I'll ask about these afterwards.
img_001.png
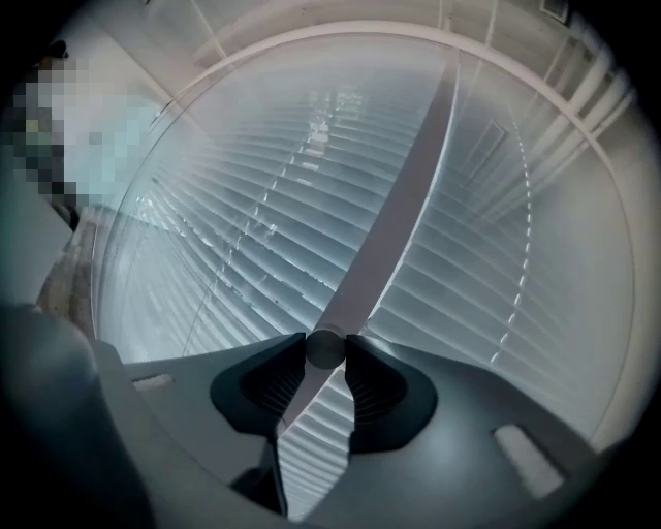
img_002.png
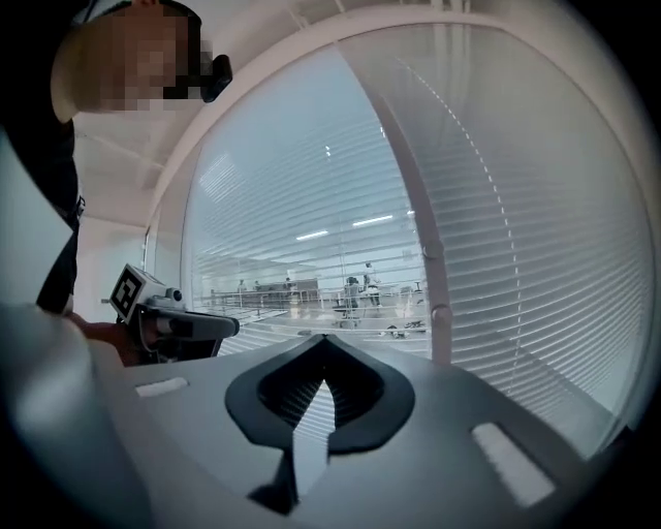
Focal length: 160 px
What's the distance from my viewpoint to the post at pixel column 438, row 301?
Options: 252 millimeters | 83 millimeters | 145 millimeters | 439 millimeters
252 millimeters
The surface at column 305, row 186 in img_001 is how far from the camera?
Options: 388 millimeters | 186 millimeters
186 millimeters
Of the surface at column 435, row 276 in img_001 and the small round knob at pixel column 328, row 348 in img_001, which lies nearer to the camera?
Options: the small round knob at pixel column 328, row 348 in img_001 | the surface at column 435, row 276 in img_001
the small round knob at pixel column 328, row 348 in img_001
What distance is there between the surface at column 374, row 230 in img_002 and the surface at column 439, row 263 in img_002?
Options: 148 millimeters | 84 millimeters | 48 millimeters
148 millimeters
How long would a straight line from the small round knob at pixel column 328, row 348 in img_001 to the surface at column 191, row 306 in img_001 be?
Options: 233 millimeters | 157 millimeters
233 millimeters
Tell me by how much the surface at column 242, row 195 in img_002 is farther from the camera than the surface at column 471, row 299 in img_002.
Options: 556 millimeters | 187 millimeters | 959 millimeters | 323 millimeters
323 millimeters
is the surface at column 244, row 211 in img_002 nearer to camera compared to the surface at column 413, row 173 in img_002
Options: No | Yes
No
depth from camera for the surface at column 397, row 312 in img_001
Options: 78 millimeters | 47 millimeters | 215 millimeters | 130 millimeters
130 millimeters
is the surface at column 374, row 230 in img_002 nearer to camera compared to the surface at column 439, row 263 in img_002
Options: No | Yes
No
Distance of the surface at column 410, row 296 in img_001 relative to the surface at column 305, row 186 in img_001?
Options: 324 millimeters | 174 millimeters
174 millimeters
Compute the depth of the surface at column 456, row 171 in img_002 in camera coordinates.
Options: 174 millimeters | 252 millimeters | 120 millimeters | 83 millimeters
252 millimeters
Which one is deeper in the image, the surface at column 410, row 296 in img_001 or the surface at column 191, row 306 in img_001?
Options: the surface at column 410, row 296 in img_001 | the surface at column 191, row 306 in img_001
the surface at column 191, row 306 in img_001
